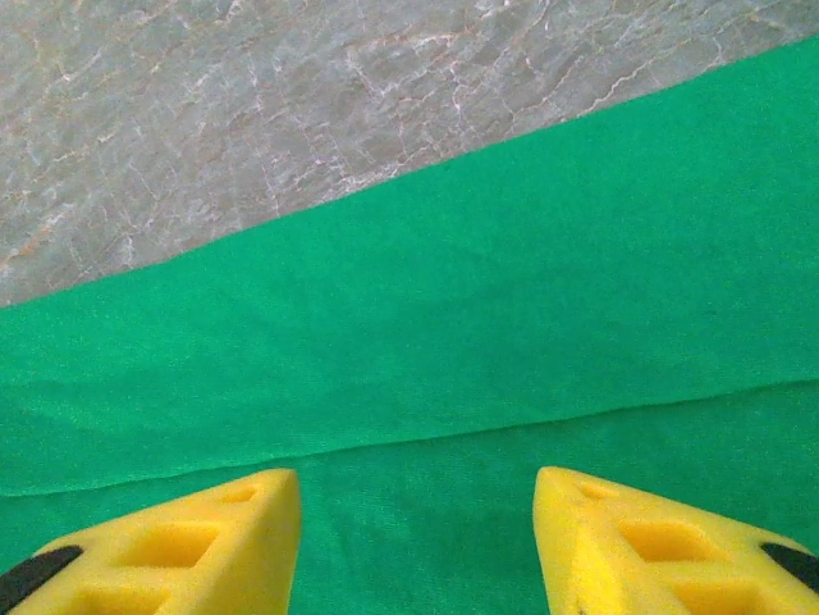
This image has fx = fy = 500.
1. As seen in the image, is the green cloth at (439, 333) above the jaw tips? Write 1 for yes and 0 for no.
1
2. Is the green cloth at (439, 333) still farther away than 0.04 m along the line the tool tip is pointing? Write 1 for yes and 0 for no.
1
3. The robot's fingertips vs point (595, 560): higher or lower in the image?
higher
